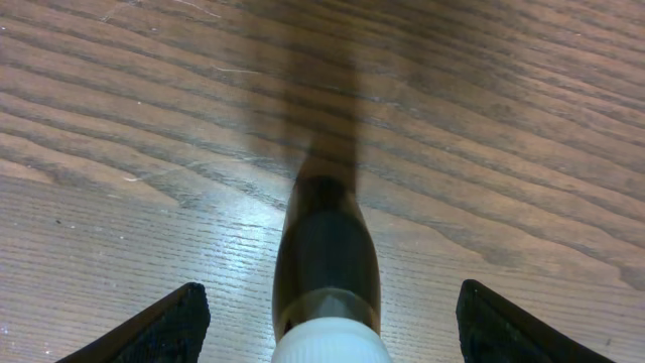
From the end effector's own viewpoint, up or down to point at the bottle?
=> Up
fingers to the white cap how far
Answer in mm.
=> About 28 millimetres
What is the lateral distance, with direction, from the gripper tips to the bottle, in mm?
=> 2 millimetres to the right
